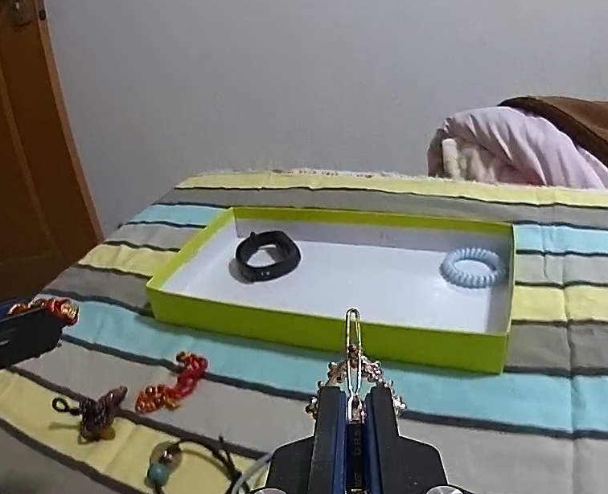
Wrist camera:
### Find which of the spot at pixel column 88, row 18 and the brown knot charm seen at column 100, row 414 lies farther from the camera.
The spot at pixel column 88, row 18, it's more distant.

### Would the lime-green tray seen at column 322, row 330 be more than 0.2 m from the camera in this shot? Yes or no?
Yes.

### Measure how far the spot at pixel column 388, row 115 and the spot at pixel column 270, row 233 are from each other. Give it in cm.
It comes to 112.1 cm.

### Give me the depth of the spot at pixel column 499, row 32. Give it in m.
Close to 1.372 m.

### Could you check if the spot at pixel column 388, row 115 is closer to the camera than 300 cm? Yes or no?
Yes.

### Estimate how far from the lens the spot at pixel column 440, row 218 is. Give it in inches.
Maybe 16.7 in.

